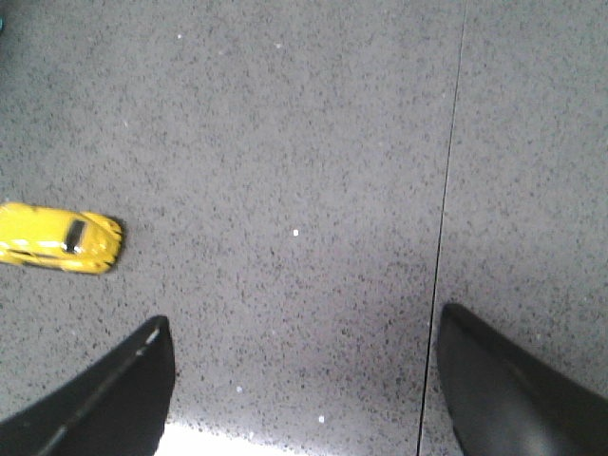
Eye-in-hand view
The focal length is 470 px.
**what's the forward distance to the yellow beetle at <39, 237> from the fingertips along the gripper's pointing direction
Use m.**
Still 0.215 metres.

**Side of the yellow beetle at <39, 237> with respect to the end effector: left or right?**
Should be left.

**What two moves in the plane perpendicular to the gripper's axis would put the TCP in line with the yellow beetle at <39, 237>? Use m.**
Shift 0.194 metres to the left and 0.062 metres down.

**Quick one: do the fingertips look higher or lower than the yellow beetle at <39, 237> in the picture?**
The fingertips are lower in the picture.

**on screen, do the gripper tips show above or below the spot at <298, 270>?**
The gripper tips appear below the spot at <298, 270> in the frame.

